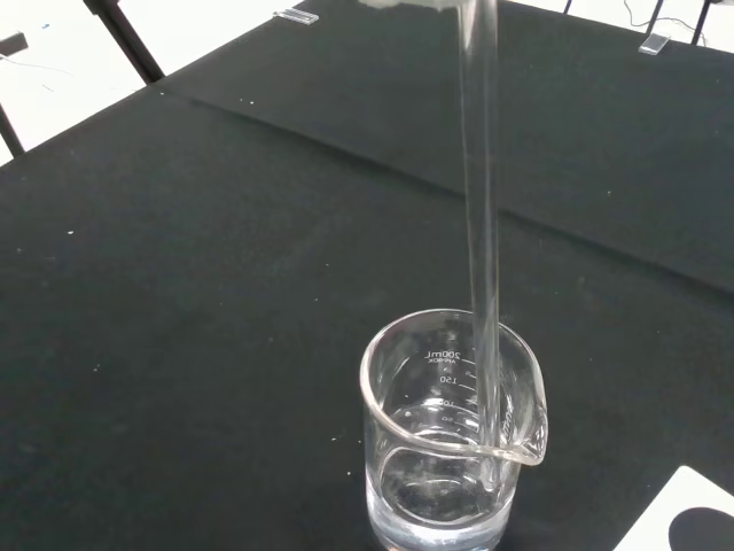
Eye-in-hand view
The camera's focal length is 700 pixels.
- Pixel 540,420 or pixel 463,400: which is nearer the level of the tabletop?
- pixel 463,400
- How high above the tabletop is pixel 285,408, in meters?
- approximately 0.000 metres
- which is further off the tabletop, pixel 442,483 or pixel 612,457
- pixel 442,483
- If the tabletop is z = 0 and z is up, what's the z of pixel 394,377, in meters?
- approximately 0.070 metres
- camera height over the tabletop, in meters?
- approximately 0.303 metres
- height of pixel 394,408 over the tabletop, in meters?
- approximately 0.046 metres
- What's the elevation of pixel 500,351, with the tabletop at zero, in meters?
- approximately 0.085 metres
